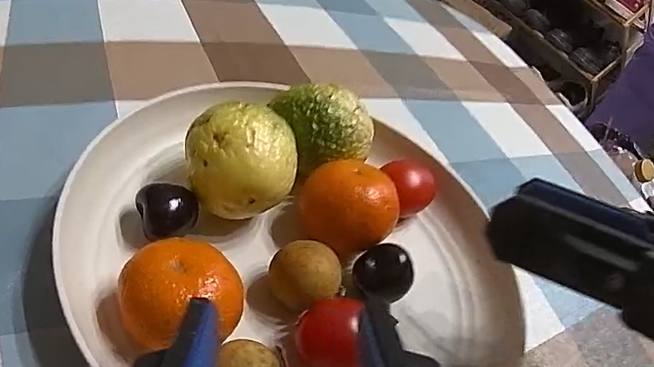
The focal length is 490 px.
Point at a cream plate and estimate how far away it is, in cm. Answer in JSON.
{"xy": [77, 197], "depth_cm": 19.6}
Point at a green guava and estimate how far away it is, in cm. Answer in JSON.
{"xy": [325, 121], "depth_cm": 24.7}
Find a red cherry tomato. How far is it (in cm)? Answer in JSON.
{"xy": [331, 337], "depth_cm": 18.1}
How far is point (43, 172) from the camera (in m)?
0.230
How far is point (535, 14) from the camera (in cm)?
163.2
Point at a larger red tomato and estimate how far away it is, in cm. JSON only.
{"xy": [413, 185], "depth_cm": 26.4}
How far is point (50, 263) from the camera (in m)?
0.198
